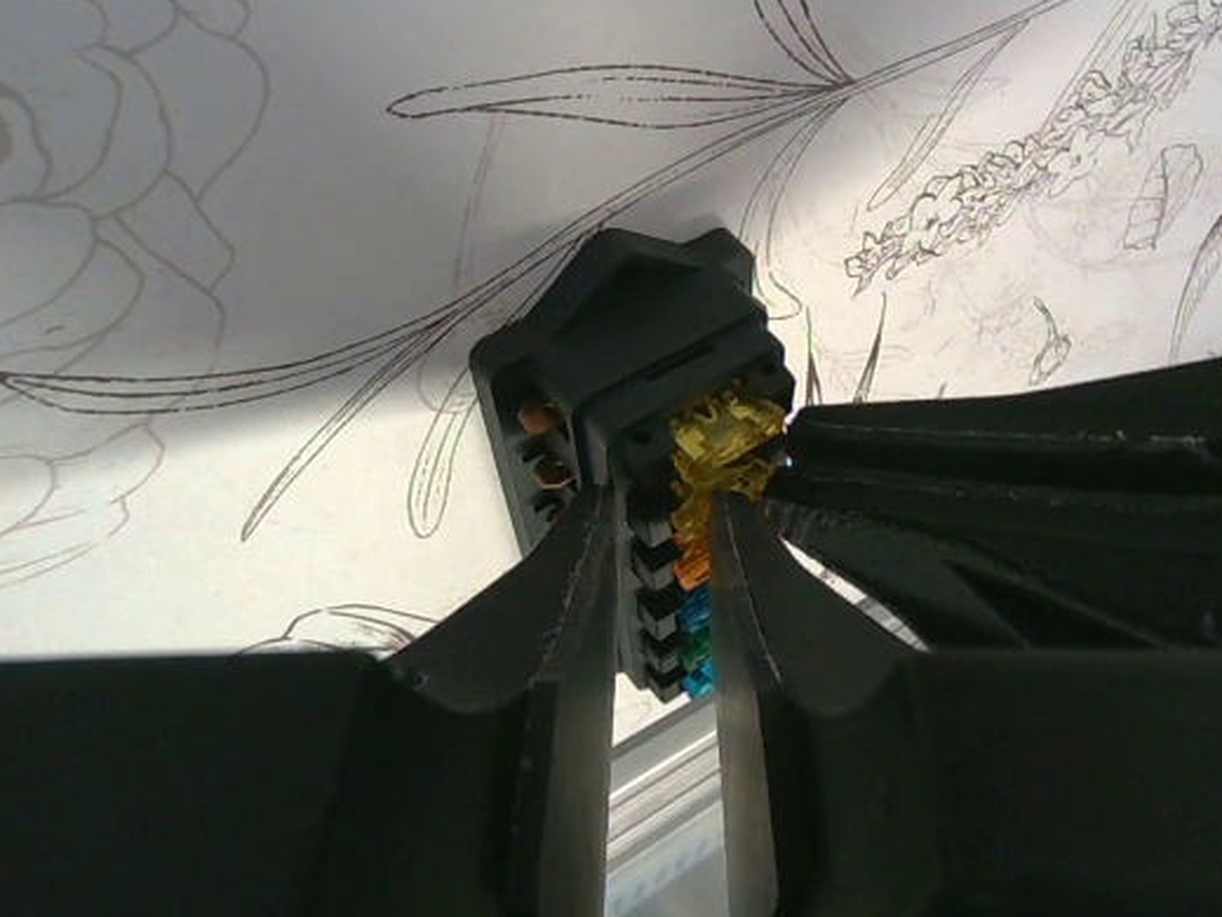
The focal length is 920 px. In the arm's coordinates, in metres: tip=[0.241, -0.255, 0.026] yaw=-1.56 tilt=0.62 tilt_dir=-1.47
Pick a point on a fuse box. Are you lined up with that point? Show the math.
Fuse box: pixel (630, 332)
Going straight down, the gripper lands at: (637, 504)
Error right in the picture ~ 0.010 m
Error up in the picture ~ 0.021 m
Picture right, in the arm's axes = (cos(yaw), sin(yaw)) = (cos(-1.56), sin(-1.56)) = (0.011, -1.000)
Picture up, in the arm's axes = (-sin(yaw), cos(yaw)) = (1.000, 0.011)
Move = error right * picture right + error up * picture up = 0.010 * (0.011, -1.000) + 0.021 * (1.000, 0.011) = (0.021, -0.010) m
Goal = tip + move = (0.241, -0.255) + (0.021, -0.010) = (0.262, -0.265) m
Distance to move = sqrt(0.021**2 + (-0.010)**2) = 0.023 m
Lined up (within 0.02 m)? 0.023 >= 0.02, so no
